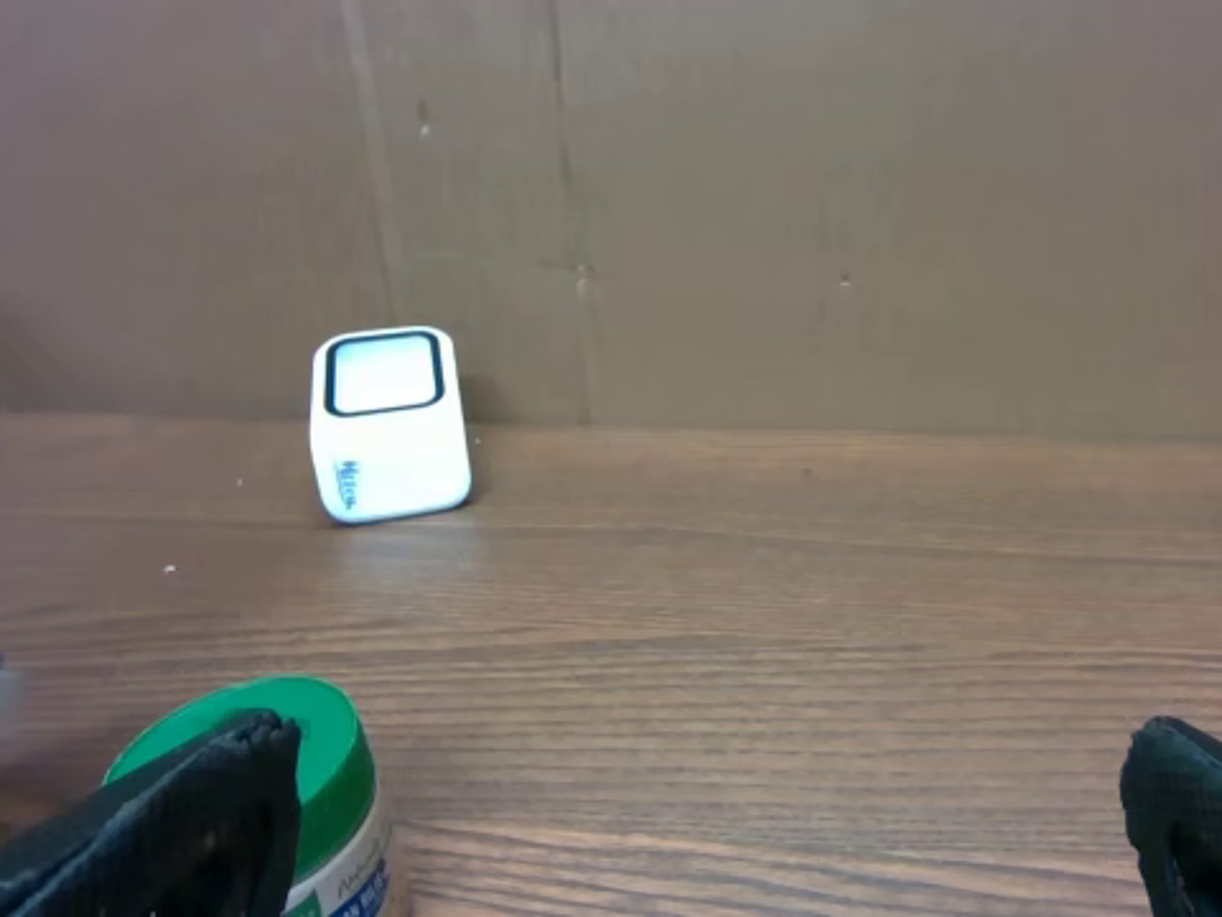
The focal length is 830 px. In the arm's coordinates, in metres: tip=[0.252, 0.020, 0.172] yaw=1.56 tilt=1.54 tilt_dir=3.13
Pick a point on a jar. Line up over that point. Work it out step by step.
Jar: at (344, 877)
Where the gripper would land: below the picture
Gap right in the picture ≈ -0.111 m
Gap up in the picture ≈ 0.084 m
Picture right, in the arm's axes = (cos(yaw), sin(yaw)) = (cos(1.56), sin(1.56)) = (0.011, 1.000)
Picture up, in the arm's axes = (-sin(yaw), cos(yaw)) = (-1.000, 0.011)
Move = gap right * picture right + gap up * picture up = -0.111 * (0.011, 1.000) + 0.084 * (-1.000, 0.011) = (-0.085, -0.110) m
Goal = tip + move = (0.252, 0.020) + (-0.085, -0.110) = (0.167, -0.090) m
Distance to move = sqrt((-0.085)^2 + (-0.110)^2) = 0.139 m
Already lined up (within 0.02 m)? 0.139 >= 0.02, so no
